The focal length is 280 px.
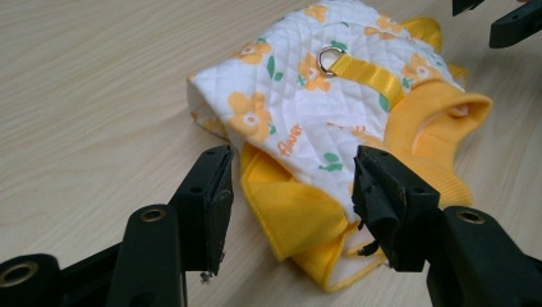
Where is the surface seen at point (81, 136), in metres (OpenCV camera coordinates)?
(-0.116, -0.011, 0.168)

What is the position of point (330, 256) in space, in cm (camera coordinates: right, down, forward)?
(2.8, 4.8, 13.0)

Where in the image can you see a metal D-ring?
(330,56)

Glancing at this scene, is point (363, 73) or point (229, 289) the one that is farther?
point (363, 73)

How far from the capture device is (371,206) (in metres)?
0.08

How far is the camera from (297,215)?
0.413ft

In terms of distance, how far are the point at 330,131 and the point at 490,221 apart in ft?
0.32

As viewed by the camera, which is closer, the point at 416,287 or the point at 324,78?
the point at 416,287

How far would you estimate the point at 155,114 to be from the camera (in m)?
0.18

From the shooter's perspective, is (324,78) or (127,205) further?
(324,78)

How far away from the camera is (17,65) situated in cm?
19.3

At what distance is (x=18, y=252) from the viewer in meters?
0.13

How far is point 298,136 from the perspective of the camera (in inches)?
6.05

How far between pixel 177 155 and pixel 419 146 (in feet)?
0.50

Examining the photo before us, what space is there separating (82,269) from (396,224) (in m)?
0.08

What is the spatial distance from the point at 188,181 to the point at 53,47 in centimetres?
21.3

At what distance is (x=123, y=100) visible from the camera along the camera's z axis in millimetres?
189

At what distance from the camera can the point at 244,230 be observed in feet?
0.49
